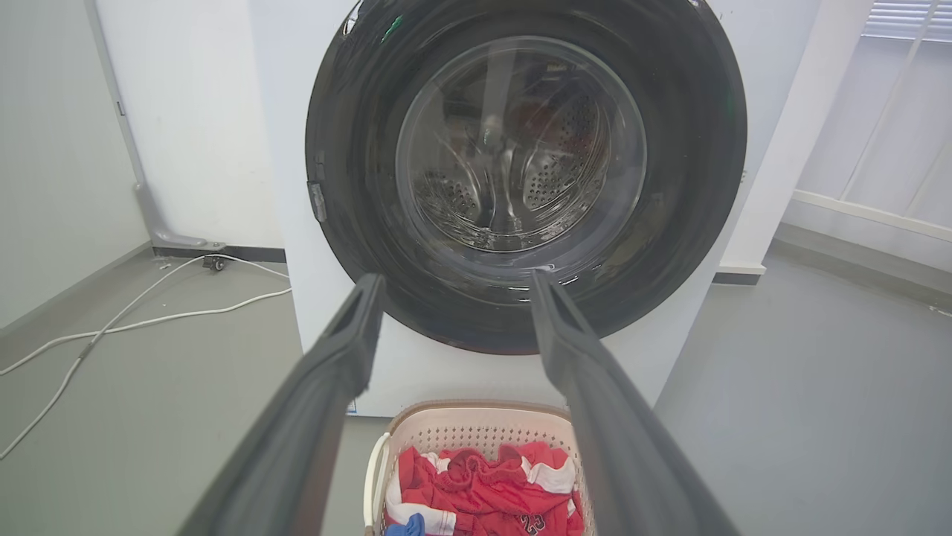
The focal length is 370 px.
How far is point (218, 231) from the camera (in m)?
1.121
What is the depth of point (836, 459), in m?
0.656
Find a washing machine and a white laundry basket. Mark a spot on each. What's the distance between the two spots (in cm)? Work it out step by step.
Washing machine: at (507, 135), depth ≈ 46.6 cm
White laundry basket: at (480, 425), depth ≈ 56.4 cm
Offset in the image plane ≈ 41.8 cm
Depth offset = 56.4 − 46.6 = 9.8 cm
Total distance = √(offset in the image plane² + depth offset²) = √(41.8² + 9.8²) = 42.9 cm
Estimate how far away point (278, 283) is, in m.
1.076
